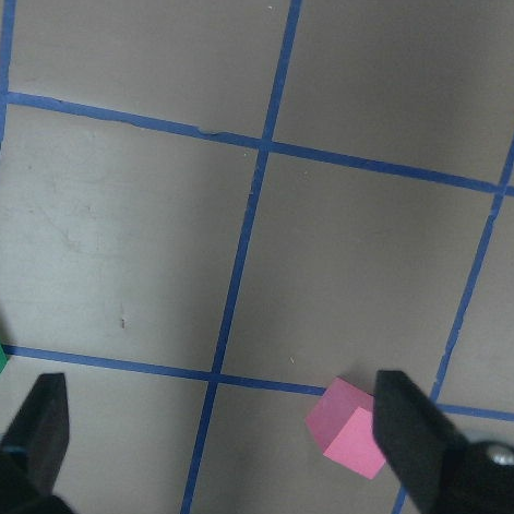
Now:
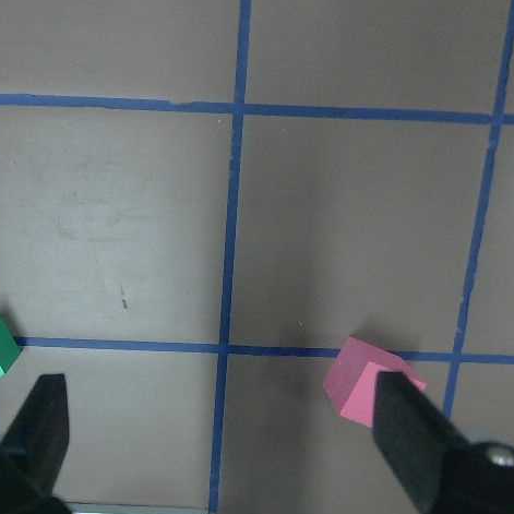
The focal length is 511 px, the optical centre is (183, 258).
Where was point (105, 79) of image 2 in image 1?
[136, 96]
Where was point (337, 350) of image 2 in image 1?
[323, 389]
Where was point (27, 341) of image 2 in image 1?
[16, 350]
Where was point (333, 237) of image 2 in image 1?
[336, 281]
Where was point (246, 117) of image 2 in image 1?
[270, 154]
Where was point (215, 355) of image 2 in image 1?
[205, 382]
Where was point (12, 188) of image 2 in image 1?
[23, 192]
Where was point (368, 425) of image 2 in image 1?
[348, 467]
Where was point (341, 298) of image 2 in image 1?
[334, 340]
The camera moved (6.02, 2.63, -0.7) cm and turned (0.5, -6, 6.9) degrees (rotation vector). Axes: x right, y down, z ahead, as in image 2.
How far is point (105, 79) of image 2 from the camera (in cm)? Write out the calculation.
Match in image 1: (136, 96)
Lens distortion: small
Without the rotation = (136, 96) rotated by (-0.5, 6, -6.9) degrees = (171, 105)
Shift in x = 171 - 105 = 66 px
Pixels from centre = 171 - 183 = -12 px
Depth = (focal length * move right - pixels from centre * move ahead) / shift = (511 * 6.02 - (-12) * (-0.7)) / 66 = (3076.22 - 8.4) / 66 = 3067.82 / 66 = 46.5 cm
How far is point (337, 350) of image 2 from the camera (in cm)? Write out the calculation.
Match in image 1: (323, 389)
Lens distortion: small
Without the rotation = (323, 389) rotated by (-0.5, 6, -6.9) degrees = (399, 377)
Shift in x = 399 - 337 = 62 px
Pixels from centre = 399 - 183 = 216 px
Depth = (focal length * move right - pixels from centre * move ahead) / shift = (511 * 6.02 - 216 * (-0.7)) / 62 = (3076.22 - (-151.2)) / 62 = 3227.42 / 62 = 52.1 cm
